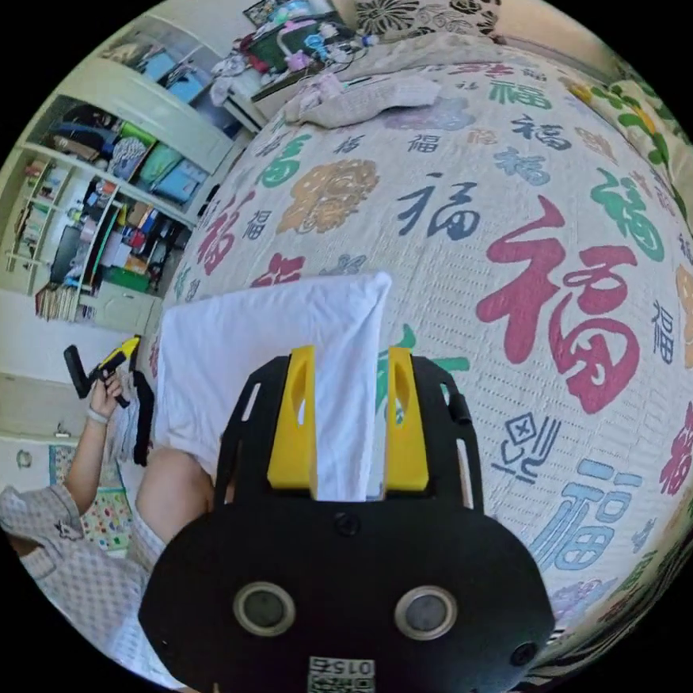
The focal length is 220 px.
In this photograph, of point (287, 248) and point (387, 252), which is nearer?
point (387, 252)

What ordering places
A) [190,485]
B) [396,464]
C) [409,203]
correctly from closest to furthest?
1. [396,464]
2. [409,203]
3. [190,485]

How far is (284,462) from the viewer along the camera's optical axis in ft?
0.21

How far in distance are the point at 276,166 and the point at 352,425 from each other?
520mm

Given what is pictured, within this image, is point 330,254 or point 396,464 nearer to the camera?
point 396,464

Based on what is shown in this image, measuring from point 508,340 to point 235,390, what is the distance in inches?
13.83

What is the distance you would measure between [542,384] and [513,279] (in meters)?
0.10

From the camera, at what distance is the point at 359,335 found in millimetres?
231

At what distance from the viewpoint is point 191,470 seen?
322mm

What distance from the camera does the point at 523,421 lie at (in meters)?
0.15

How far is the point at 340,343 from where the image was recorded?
0.24 meters

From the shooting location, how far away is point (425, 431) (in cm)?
7.0

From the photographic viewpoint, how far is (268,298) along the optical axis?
0.988ft

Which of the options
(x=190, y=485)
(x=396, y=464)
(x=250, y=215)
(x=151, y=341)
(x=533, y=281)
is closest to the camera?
(x=396, y=464)

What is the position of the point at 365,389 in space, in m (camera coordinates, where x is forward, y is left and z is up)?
(0.216, -0.019, -0.042)

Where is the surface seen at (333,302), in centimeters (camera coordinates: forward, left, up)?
(25.1, 1.6, 5.1)

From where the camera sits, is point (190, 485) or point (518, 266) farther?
point (190, 485)

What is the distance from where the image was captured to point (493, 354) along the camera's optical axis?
17.1cm

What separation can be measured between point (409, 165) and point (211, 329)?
1.352ft

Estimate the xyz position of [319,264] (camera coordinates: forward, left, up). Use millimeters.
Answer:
(276, 35, 106)

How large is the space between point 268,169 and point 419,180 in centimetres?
35.8

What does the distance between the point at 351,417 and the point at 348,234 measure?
0.727 ft

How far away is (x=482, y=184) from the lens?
7.75 inches
